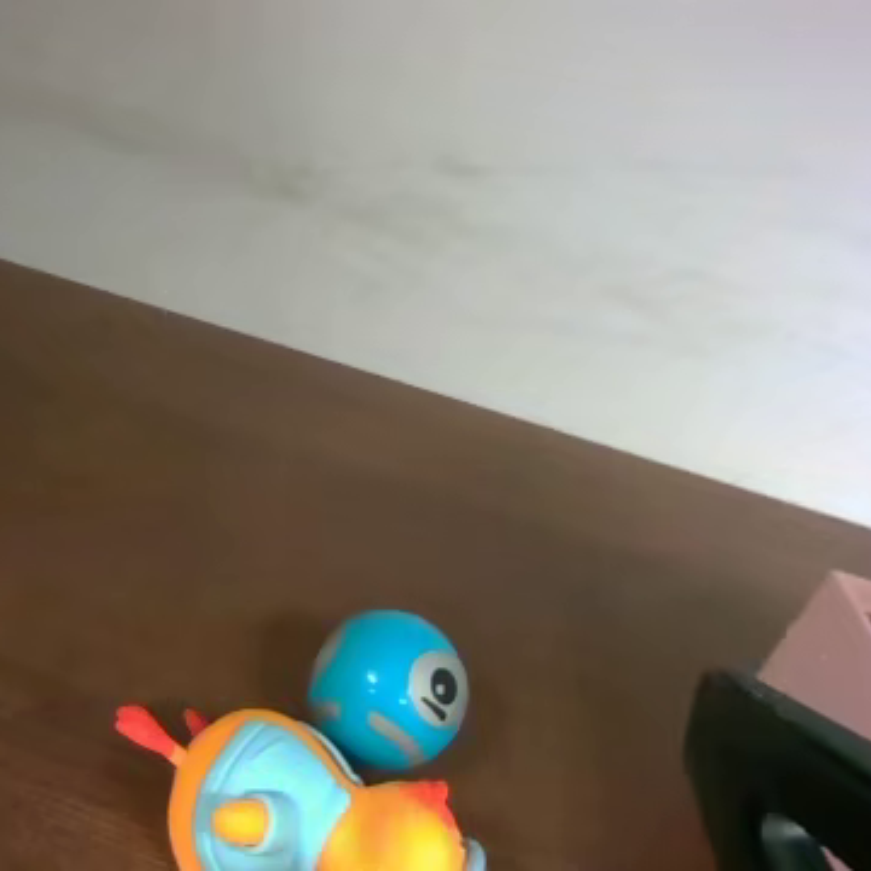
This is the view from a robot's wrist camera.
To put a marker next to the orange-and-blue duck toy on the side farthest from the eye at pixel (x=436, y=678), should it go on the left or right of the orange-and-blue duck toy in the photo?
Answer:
left
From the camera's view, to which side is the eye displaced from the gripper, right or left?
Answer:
right
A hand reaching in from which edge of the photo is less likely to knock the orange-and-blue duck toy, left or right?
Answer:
right
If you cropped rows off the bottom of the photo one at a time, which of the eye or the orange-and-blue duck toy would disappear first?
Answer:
the orange-and-blue duck toy
